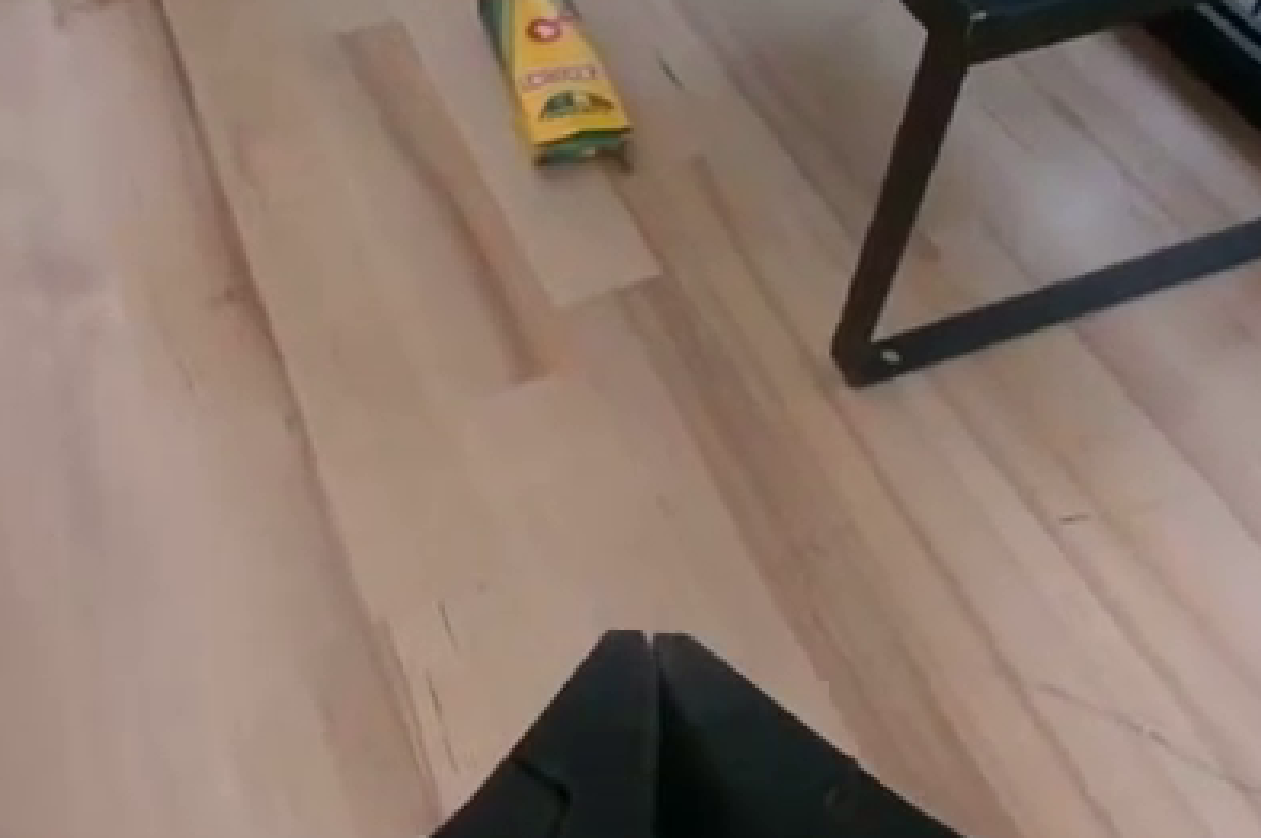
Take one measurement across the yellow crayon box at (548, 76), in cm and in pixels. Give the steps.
True size ≈ 3.6 cm
Edges: (513, 89), (598, 59)
Size in the image = √((598 - 513)² + (89 - 59)²) = 90 px
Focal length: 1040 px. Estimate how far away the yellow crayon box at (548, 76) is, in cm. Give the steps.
Distance = focal length · true size / size in the image = 1040 · 3.6 / 90 = 41.6 cm
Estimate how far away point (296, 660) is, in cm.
29.2
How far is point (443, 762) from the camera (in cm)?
27.7
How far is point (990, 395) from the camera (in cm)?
34.0
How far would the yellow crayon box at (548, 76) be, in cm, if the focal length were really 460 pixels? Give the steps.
Distance = focal length · true size / size in the image = 460 · 3.6 / 90 = 18.4 cm
